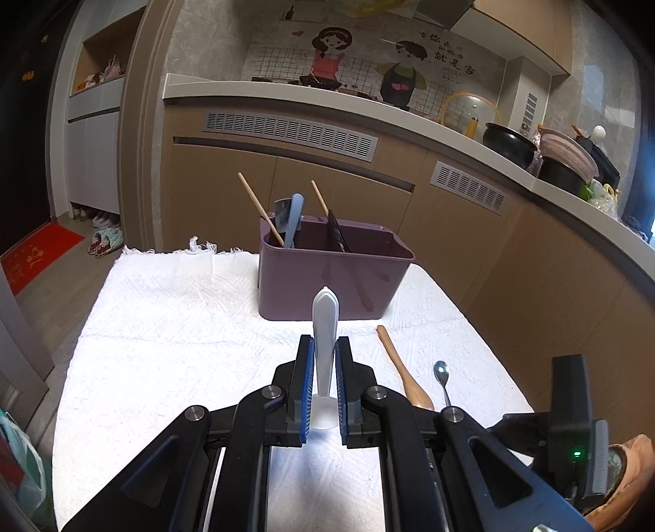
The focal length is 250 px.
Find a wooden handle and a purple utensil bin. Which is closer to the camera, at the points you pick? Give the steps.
Wooden handle: at (417, 396), depth ≈ 25.1 cm
Purple utensil bin: at (364, 279), depth ≈ 30.1 cm
Comparison: 25.1 < 30.1
Closer: wooden handle
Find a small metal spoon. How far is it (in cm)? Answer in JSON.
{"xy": [440, 368], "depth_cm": 30.0}
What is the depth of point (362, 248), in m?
0.363
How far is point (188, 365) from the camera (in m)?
0.222
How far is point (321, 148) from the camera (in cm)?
70.3
